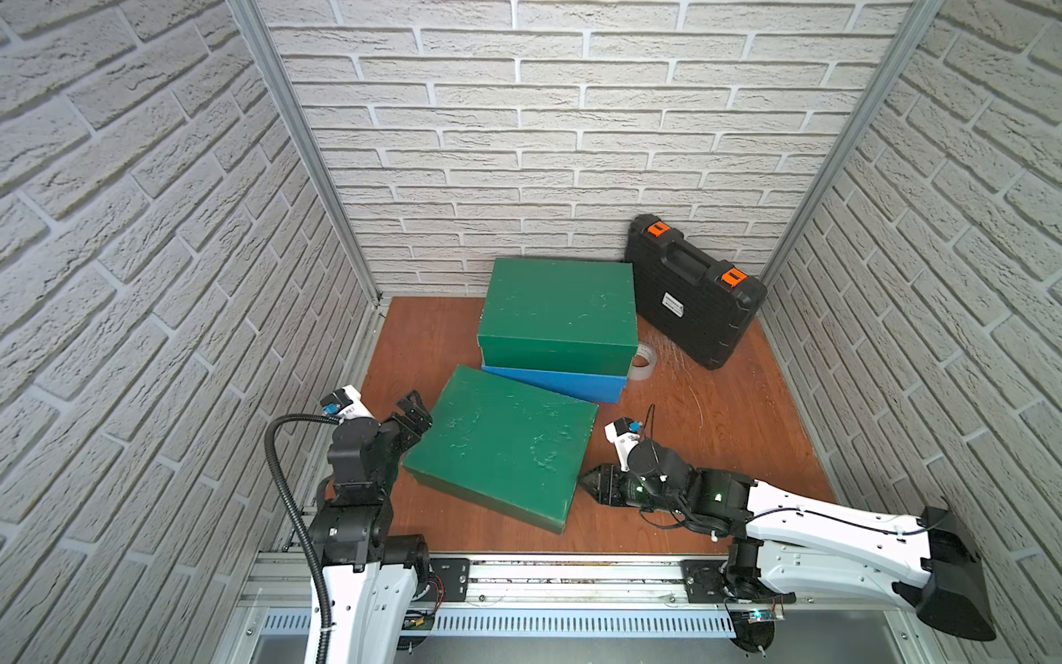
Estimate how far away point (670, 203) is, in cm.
103.0
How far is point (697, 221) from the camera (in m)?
1.079
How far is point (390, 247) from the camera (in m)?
1.135
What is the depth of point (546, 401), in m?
0.865
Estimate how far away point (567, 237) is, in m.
1.123
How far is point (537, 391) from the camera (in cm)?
89.8
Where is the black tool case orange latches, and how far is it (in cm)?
(683, 292), 99.2 cm
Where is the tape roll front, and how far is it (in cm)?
(642, 372), 104.7 cm
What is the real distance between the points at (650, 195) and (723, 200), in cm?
19.3
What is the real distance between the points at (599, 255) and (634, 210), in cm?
16.7
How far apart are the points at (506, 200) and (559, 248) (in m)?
0.206
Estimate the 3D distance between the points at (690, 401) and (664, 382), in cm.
8.0
